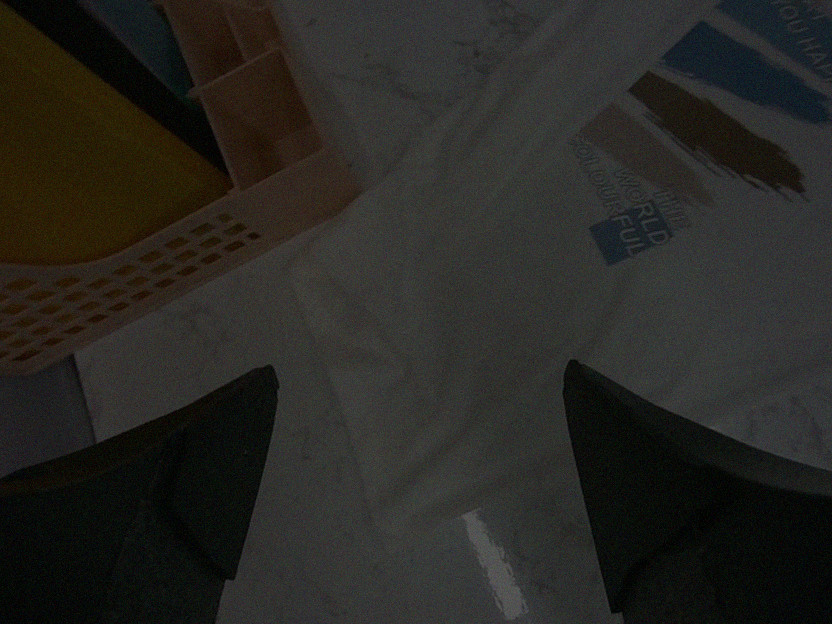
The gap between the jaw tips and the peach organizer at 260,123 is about 306mm.
